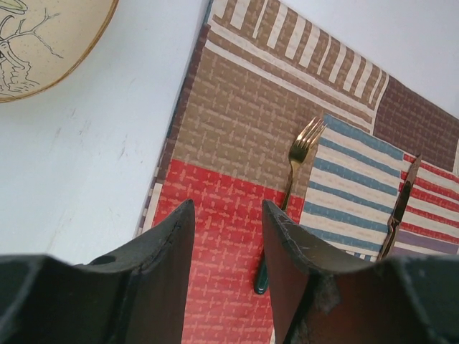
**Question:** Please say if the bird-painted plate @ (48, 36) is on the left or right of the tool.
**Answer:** It's left for the bird-painted plate @ (48, 36).

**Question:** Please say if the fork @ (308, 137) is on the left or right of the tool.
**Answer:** It's right for the fork @ (308, 137).

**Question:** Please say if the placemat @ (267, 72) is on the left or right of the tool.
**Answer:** It's right for the placemat @ (267, 72).

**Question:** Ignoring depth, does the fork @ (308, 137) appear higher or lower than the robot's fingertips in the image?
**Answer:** In the image, the fork @ (308, 137) appears higher than the robot's fingertips.

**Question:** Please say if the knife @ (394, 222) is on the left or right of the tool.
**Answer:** It's right for the knife @ (394, 222).

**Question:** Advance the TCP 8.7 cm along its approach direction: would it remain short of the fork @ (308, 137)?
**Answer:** yes

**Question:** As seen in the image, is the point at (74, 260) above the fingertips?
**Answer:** No.

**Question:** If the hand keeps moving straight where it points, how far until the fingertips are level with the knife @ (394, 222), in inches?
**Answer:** 4.1 in from the fingertips.

